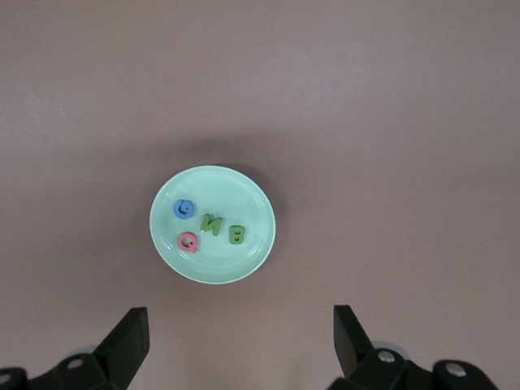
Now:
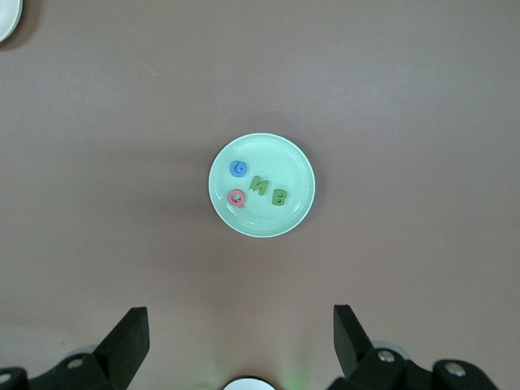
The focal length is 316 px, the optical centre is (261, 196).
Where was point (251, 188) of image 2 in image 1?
[202, 228]
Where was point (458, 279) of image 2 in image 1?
[453, 294]
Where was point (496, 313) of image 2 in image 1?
[500, 323]
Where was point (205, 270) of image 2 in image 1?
[169, 326]
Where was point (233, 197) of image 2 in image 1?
[184, 242]
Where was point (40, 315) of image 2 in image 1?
out of view
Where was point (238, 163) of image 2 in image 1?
[182, 203]
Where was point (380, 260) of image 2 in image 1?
[364, 286]
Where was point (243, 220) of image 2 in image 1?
[200, 266]
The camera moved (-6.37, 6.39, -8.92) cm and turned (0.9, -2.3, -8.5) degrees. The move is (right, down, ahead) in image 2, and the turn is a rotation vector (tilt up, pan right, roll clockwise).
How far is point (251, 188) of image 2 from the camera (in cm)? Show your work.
Same point in image 1: (202, 228)
Lens distortion: small
With the camera's turn undone = (202, 228) rotated by (-0.9, 2.3, 8.5) degrees = (211, 225)
Parallax in x = 211 − 251 = -40 px
Pixels from centre = 211 − 261 = -50 px
Depth = (focal length × move right − pixels from centre × move ahead) / parallax = (316 × (-6.37) − (-50) × (-8.92)) / (-40) = (-2012.92 − 446) / (-40) = -2458.92 / (-40) = 61.5 cm
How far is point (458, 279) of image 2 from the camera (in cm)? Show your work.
Same point in image 1: (453, 294)
Lens distortion: small
With the camera's turn undone = (453, 294) rotated by (-0.9, 2.3, 8.5) degrees = (454, 331)
Parallax in y = 331 − 279 = 52 px
Pixels from centre = 331 − 196 = 135 px
Depth = (focal length × move down − pixels from centre × move ahead) / parallax = (316 × 6.39 − 135 × (-8.92)) / 52 = (2019.24 − (-1204.2)) / 52 = 3223.44 / 52 = 62.0 cm
